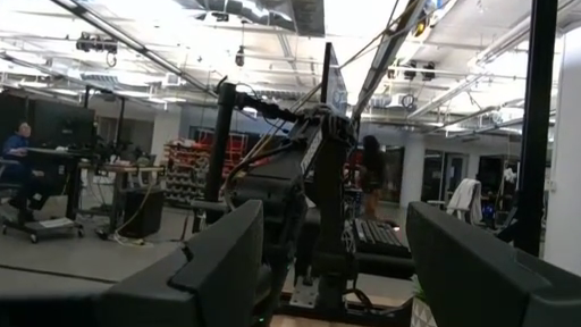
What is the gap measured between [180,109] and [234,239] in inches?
208.46

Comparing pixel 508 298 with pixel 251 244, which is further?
pixel 251 244

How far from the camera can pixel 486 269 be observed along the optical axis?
0.218ft

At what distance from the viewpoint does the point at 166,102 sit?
16.688 ft

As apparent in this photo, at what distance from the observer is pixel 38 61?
4.786m

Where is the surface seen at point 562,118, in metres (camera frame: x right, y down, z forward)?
(2.186, -0.360, 2.847)

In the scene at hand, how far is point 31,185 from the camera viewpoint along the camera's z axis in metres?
3.758

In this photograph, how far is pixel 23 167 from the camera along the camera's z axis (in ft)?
12.201

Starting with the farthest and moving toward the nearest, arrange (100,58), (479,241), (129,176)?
(100,58), (129,176), (479,241)

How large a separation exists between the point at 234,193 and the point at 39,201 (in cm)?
424.9

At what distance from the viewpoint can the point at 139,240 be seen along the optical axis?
3.789 m

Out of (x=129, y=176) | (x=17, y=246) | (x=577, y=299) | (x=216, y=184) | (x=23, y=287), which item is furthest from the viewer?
(x=129, y=176)

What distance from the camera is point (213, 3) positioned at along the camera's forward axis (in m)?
3.240

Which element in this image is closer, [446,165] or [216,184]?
[216,184]

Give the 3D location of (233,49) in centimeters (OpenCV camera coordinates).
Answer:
(-74.2, -148.2, 474.9)

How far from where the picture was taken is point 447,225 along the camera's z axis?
0.280 feet

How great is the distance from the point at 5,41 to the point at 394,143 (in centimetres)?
516.4

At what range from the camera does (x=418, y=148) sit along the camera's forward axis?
471.9 centimetres

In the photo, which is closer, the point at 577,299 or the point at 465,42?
the point at 577,299

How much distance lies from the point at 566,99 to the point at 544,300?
3562mm

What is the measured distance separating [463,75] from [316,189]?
4420mm

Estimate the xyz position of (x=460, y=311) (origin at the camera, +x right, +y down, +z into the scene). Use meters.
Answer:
(0.035, 0.031, 0.076)

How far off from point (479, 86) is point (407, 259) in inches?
168.03
